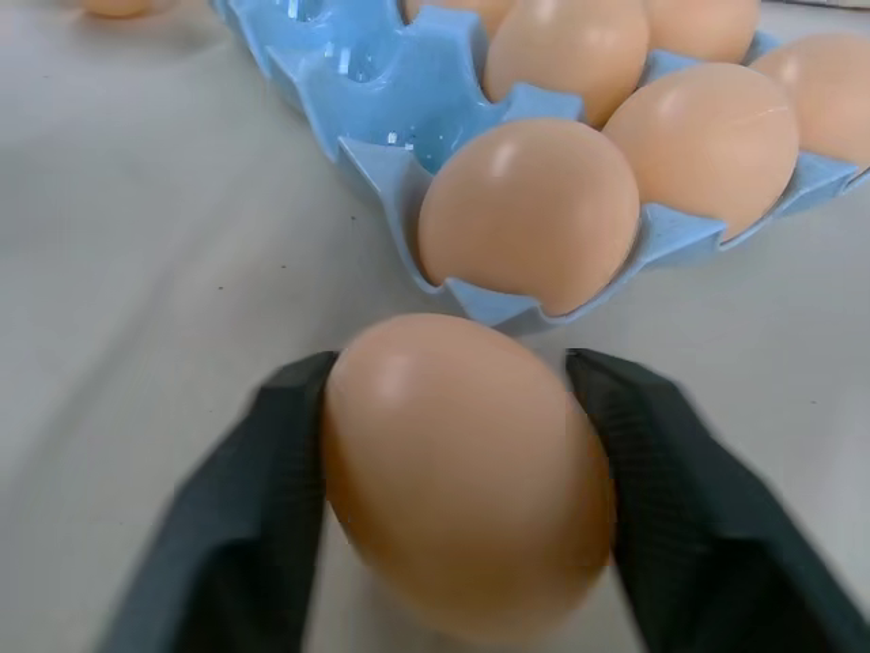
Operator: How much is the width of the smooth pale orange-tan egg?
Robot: about 2.0 inches
